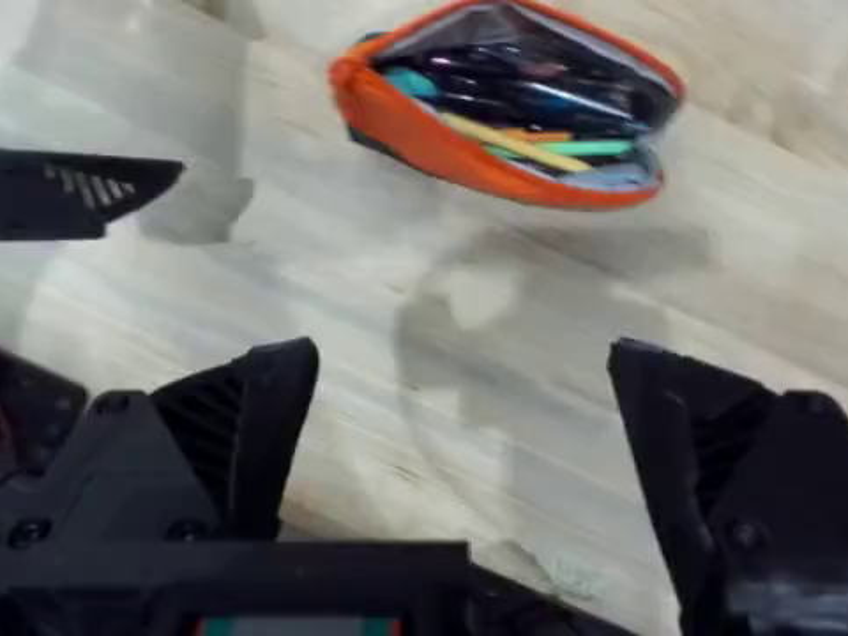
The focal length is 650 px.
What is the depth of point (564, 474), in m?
0.49
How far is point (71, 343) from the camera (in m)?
0.49
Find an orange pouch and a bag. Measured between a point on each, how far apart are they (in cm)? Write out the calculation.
Orange pouch: at (398, 124), depth: about 39.5 cm
Bag: at (499, 94), depth: about 42.6 cm
Difference across the image: about 7.0 cm
Depth difference = 42.6 - 39.5 = 3.1 cm
Distance = sqrt(difference across the image^2 + depth difference^2) = sqrt(7.0^2 + 3.1^2) = 7.7 cm
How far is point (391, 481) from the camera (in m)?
0.50
